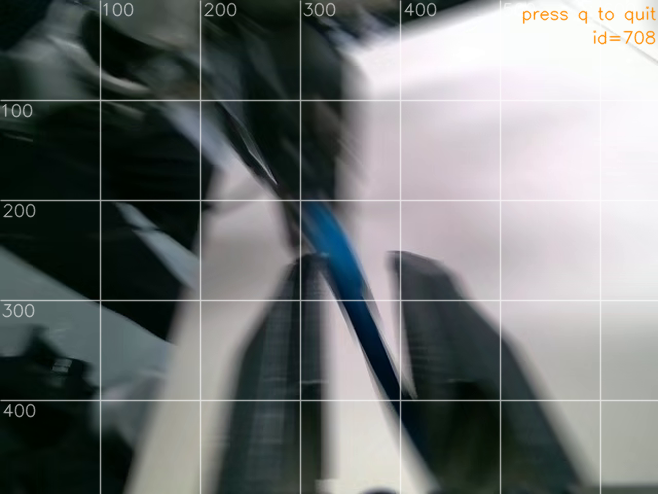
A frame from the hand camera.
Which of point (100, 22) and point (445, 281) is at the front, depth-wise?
point (445, 281)
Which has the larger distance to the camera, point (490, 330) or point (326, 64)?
point (326, 64)
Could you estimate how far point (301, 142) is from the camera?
~11.1 centimetres
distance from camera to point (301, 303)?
~7.7 centimetres
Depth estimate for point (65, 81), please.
~26.3 centimetres
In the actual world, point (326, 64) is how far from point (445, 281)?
~7.6 centimetres
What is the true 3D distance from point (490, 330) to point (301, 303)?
~3.4 centimetres
